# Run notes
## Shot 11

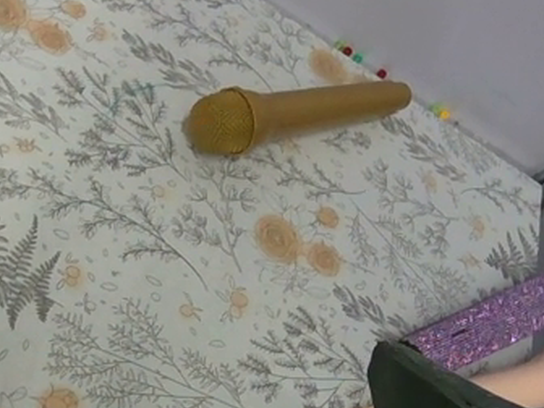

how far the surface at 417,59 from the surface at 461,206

The Euclidean distance from the surface at 417,59 to the surface at 461,206 measures 14.9 cm.

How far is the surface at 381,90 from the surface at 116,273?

The actual distance between the surface at 381,90 and the surface at 116,273 is close to 30.4 cm.

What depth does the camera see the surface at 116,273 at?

The surface at 116,273 appears at a camera distance of 43.9 cm.

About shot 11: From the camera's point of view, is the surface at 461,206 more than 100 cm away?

no

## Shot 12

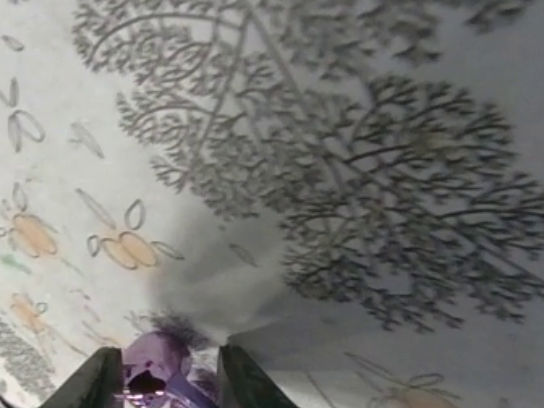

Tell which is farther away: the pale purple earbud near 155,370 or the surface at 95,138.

Of the pale purple earbud near 155,370 and the surface at 95,138, the more remote from the camera is the pale purple earbud near 155,370.

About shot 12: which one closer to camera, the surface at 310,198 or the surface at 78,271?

Out of the surface at 310,198 and the surface at 78,271, closest to the camera is the surface at 310,198.

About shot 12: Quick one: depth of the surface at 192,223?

Seen from the camera, the surface at 192,223 lies at a depth of 12.0 cm.

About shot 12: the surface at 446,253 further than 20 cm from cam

no

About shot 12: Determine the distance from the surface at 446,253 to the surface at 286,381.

The distance of the surface at 446,253 from the surface at 286,381 is about 6.2 cm.

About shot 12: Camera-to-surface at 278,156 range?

By my estimate, the surface at 278,156 is 9.6 cm from the camera.

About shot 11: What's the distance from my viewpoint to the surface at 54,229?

The surface at 54,229 appears at a camera distance of 43.2 cm.

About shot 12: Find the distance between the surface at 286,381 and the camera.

The surface at 286,381 is at a depth of 14.4 cm.

